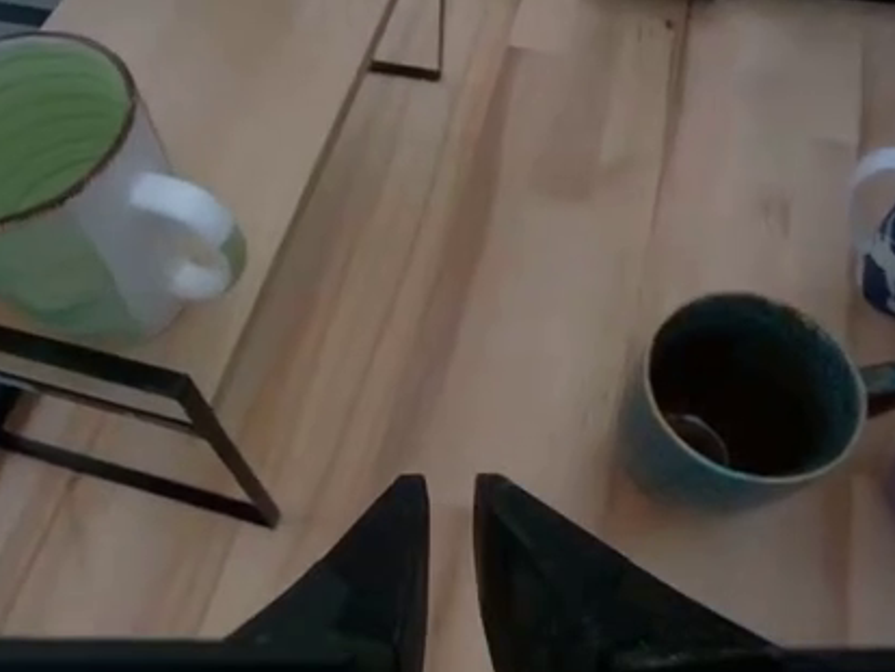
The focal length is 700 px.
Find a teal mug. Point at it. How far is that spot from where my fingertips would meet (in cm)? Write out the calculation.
Where the fingertips would meet: at (460, 513), depth ≈ 11.0 cm
Teal mug: at (749, 402), depth ≈ 38.9 cm
Forward = object depth - fingertip depth = 38.9 - 11.0 = 27.9 cm
Right of the fingertips ≈ 18.7 cm
Down from the fingertips ≈ -1.3 cm
Total distance = sqrt(forward^2 + right^2 + down^2) = sqrt(27.9^2 + 18.7^2 + (-1.3)^2) = 33.6 cm
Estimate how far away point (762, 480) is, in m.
0.303
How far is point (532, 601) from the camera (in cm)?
7.5
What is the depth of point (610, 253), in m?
0.491
